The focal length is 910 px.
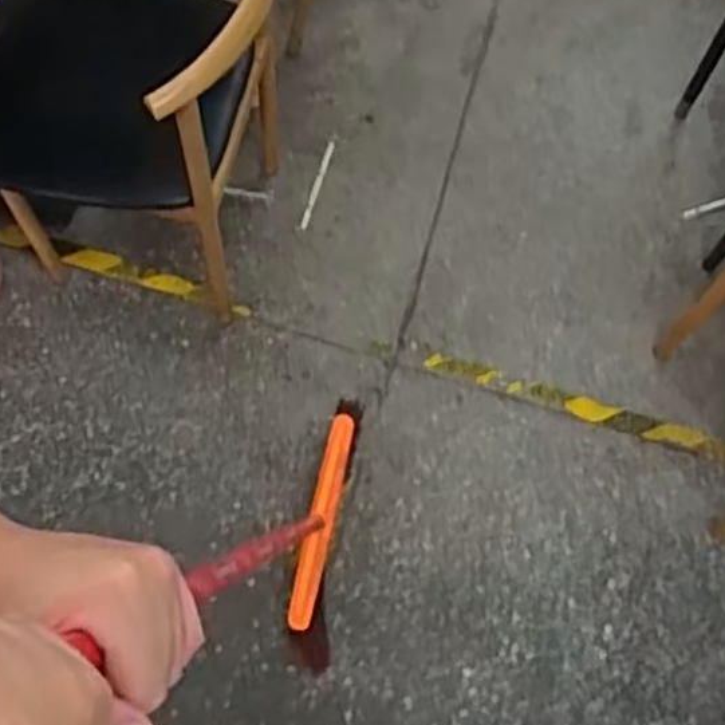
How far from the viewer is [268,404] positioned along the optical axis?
1.494 meters

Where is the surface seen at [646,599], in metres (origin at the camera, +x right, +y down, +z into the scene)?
(0.424, 0.347, 1.422)

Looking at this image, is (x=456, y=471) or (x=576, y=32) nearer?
(x=456, y=471)

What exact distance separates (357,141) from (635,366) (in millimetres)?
630

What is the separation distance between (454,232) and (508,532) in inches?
20.48

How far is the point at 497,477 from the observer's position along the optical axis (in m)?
1.467

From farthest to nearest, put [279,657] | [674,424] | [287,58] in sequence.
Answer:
[287,58] → [674,424] → [279,657]

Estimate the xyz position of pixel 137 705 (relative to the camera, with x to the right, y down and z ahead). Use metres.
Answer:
(-0.091, 0.137, 0.389)

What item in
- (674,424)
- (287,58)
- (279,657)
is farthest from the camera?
(287,58)

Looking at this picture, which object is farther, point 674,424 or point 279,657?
point 674,424

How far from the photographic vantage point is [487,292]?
5.189 ft

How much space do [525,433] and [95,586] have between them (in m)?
1.162

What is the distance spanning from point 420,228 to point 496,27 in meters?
0.479

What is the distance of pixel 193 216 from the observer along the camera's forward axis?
1.225 metres

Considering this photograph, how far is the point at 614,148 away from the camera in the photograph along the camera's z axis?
169.9cm

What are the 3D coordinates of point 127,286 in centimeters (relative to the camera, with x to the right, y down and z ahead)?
(-39.6, -13.3, 153.2)

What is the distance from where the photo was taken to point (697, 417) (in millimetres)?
1519

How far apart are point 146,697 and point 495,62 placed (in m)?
1.569

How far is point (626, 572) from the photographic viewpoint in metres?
1.429

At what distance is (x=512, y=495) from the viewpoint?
4.789 feet

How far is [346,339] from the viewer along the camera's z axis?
1.526 meters

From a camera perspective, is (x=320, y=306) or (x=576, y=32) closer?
(x=320, y=306)

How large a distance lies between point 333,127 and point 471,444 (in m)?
0.629
